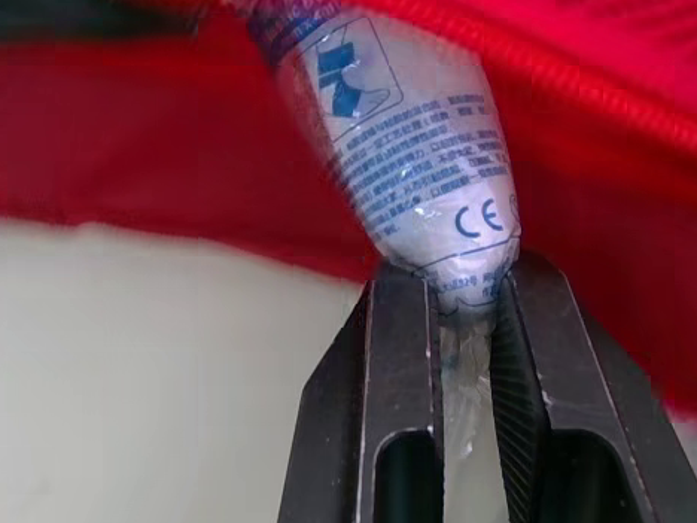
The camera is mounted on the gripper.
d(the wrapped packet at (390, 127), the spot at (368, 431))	0.039m
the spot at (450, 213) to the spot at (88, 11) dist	0.060m
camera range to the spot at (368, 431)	0.059m
